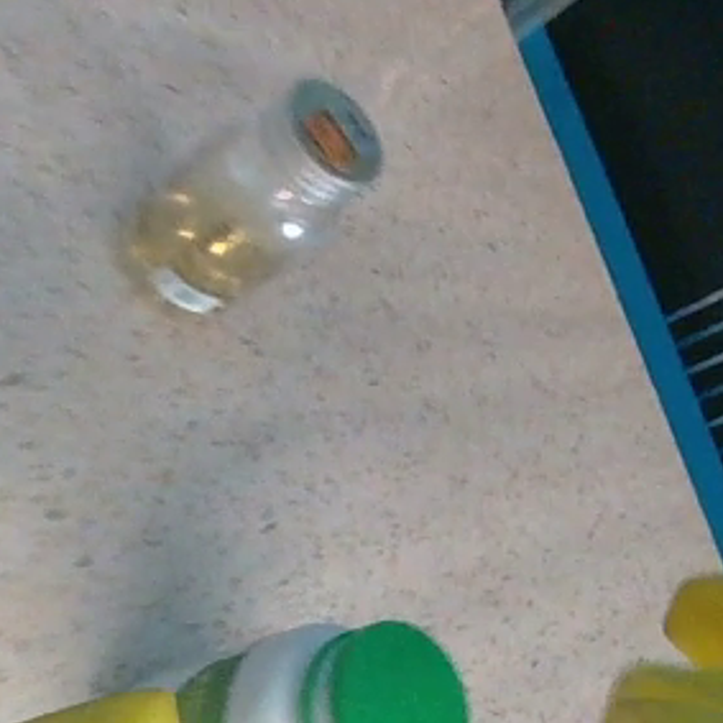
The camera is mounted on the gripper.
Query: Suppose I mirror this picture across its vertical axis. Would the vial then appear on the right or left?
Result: right
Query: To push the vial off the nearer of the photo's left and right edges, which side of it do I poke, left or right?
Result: right
